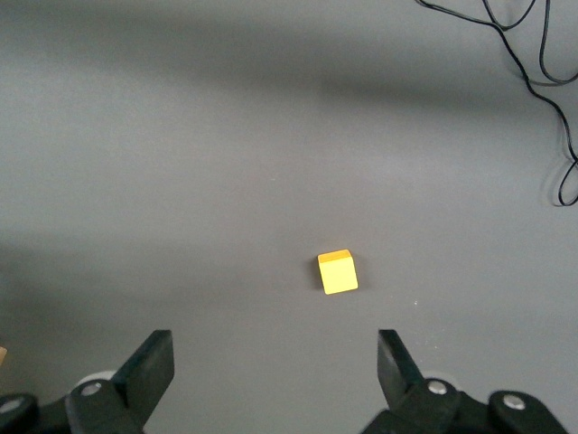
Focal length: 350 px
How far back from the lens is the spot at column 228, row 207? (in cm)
around 55.5cm

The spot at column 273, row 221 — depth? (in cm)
around 55.8cm

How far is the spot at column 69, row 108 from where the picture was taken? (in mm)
around 535mm

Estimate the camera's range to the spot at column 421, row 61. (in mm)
around 519mm

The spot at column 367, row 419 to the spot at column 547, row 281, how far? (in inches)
around 15.1in

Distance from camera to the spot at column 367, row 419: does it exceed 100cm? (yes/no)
no

